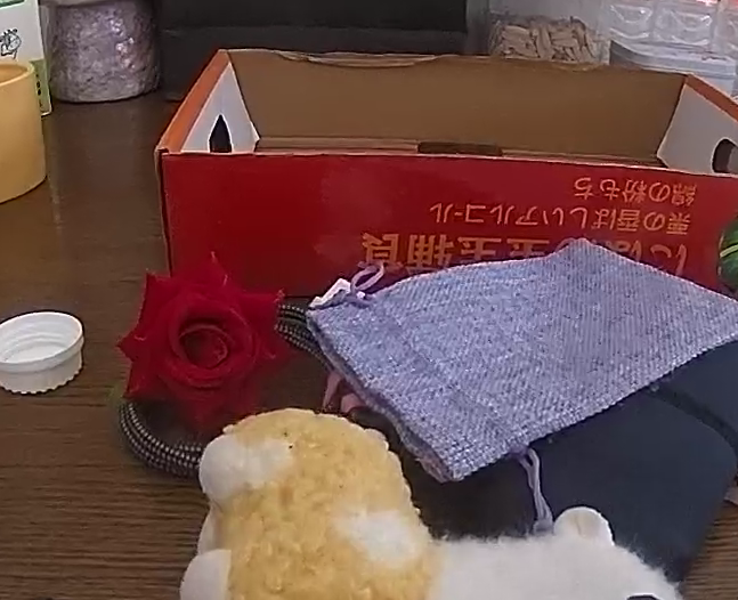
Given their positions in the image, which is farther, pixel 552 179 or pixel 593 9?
pixel 593 9

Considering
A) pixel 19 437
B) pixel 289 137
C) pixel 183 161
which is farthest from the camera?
pixel 289 137

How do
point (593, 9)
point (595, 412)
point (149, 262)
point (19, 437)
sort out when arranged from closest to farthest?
point (595, 412), point (19, 437), point (149, 262), point (593, 9)

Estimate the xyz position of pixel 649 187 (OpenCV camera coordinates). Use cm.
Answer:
(12.5, -5.2, 36.5)

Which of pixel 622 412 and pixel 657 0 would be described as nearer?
pixel 622 412

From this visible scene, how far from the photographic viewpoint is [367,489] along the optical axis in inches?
7.74

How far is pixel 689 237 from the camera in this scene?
37.9 centimetres

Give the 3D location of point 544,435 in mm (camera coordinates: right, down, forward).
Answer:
(53, 40, 251)

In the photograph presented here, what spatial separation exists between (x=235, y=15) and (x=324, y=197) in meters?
0.387

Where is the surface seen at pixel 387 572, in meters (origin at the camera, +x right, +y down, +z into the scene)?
(0.004, 0.056, 0.171)

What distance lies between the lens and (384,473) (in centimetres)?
20.8

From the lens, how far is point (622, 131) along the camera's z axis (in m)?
0.585

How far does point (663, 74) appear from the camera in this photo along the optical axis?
0.564 metres

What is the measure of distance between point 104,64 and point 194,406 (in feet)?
1.693

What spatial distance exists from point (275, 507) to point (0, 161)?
38.8 cm

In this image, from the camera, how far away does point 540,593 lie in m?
0.175

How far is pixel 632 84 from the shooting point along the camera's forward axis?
568 millimetres

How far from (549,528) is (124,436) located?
156mm

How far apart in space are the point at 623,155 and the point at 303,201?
318mm

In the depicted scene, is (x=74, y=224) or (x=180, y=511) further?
(x=74, y=224)

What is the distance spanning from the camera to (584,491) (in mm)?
234

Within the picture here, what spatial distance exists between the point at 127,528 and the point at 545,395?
139 millimetres

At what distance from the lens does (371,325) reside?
29.2 cm
